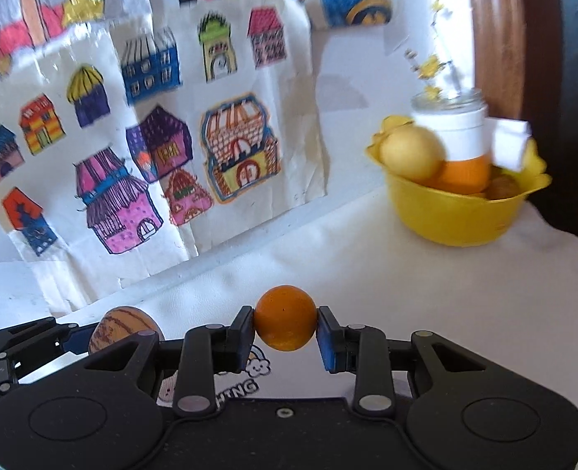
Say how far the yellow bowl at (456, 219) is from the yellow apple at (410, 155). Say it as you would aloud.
Eight centimetres.
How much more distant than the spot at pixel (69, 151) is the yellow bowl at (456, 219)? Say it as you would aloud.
Five centimetres.
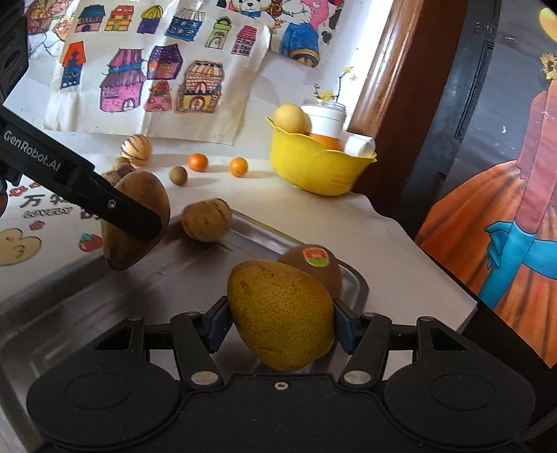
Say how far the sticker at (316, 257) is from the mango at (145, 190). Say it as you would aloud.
Thirteen centimetres.
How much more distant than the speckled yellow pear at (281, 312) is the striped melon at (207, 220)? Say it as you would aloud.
Twelve centimetres.
